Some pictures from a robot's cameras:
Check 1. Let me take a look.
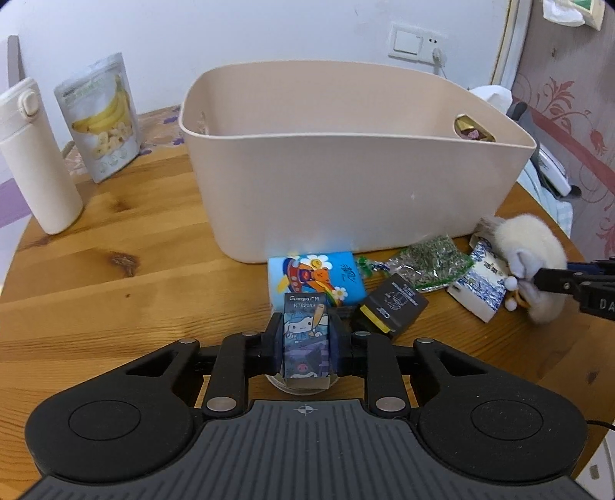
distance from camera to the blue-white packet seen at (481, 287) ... 0.20 meters
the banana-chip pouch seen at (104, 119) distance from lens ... 0.27 meters
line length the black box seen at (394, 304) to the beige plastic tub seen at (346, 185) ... 0.08 meters
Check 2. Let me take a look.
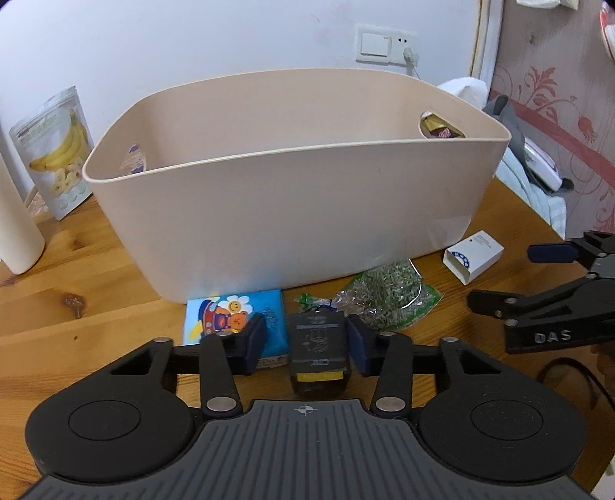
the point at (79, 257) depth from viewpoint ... 0.23 meters
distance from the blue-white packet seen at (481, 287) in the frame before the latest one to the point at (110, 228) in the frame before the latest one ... 0.35 meters
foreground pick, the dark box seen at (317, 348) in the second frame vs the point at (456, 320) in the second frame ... the dark box seen at (317, 348) in the second frame
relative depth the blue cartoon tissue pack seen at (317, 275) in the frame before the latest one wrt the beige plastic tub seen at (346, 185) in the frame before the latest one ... 0.03 meters
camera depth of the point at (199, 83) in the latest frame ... 0.24 meters
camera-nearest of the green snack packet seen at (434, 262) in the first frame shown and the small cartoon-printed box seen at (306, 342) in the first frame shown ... the small cartoon-printed box
